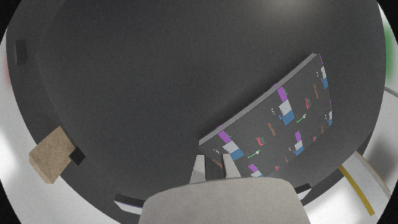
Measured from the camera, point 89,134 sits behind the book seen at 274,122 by 3.0 centimeters.
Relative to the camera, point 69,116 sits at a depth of 17.5 centimeters.
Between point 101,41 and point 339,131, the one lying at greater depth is point 339,131.
